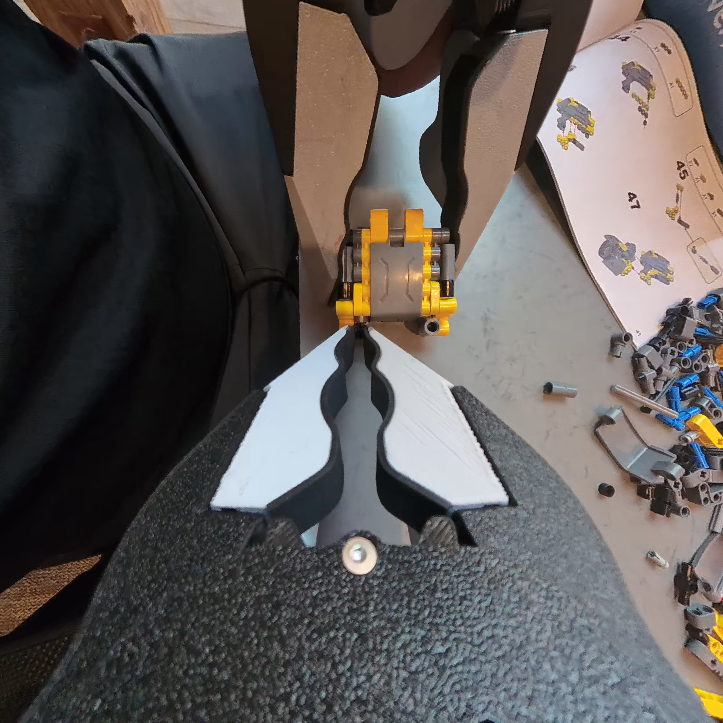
pixel (142, 512) z distance from camera (cm) ... 6.2
pixel (528, 170) z-depth (cm) ... 19.0
depth to pixel (76, 536) (cm) ... 19.3
